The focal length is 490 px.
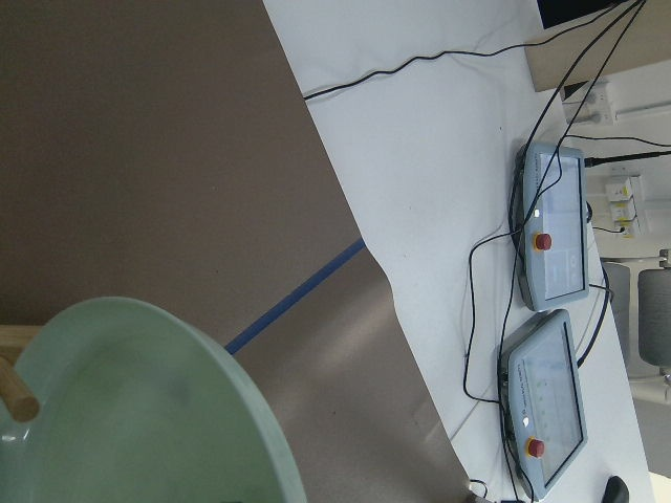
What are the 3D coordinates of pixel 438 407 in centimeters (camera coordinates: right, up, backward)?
(13.2, -19.7, -62.5)

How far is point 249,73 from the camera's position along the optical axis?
1.355ft

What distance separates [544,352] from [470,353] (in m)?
0.198

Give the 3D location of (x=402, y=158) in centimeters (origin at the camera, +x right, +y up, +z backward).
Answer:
(8.0, 11.4, -58.6)

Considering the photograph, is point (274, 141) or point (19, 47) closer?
point (19, 47)

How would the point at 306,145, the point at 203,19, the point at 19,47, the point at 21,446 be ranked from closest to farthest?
the point at 21,446 < the point at 19,47 < the point at 203,19 < the point at 306,145

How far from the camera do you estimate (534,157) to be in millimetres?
798

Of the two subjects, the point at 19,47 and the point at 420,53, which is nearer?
the point at 19,47

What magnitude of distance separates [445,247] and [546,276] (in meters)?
0.263

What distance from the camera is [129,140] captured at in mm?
349

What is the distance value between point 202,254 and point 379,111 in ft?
0.918

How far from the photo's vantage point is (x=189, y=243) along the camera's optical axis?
37.9 cm

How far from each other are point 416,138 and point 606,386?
70.3cm

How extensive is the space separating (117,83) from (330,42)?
0.230 metres

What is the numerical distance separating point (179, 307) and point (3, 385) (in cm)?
18.2

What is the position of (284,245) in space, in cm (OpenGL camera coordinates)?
(-4.6, 0.7, -43.7)

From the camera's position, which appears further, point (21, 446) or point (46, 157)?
point (46, 157)

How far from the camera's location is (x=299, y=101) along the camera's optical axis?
0.450m

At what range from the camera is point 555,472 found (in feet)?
2.733

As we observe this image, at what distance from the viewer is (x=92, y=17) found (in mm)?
332

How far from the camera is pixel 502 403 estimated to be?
0.753 metres

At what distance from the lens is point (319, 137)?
46.7 cm

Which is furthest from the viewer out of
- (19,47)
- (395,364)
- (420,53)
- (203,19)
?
(420,53)
